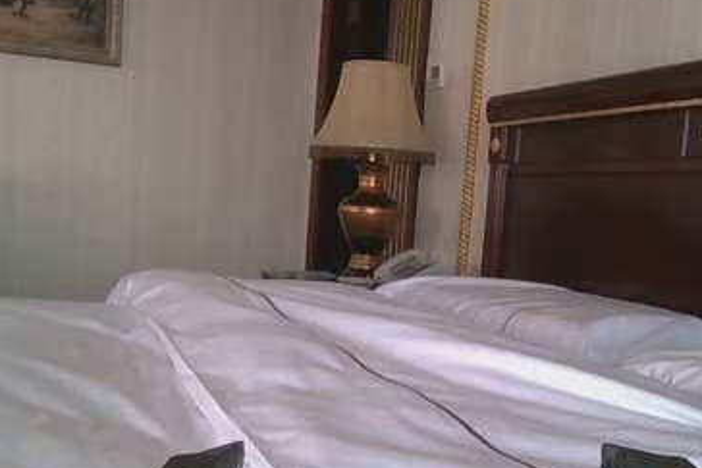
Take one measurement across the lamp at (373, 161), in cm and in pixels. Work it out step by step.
Actual size ≈ 59.3 cm
Opposite edges: (347, 62), (393, 233)
Apparent size = √((393 − 347)² + (233 − 62)²) = 177 px
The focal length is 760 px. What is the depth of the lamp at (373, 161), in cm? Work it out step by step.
Distance from the camera = focal length × actual size ÷ apparent size = 760 × 59.3 ÷ 177 = 254.6 cm
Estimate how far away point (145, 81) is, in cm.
342.0
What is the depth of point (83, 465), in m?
0.652
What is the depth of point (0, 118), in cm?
319.4
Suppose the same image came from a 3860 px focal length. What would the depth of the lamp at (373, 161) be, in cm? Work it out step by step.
Distance from the camera = focal length × actual size ÷ apparent size = 3860 × 59.3 ÷ 177 = 1293.2 cm
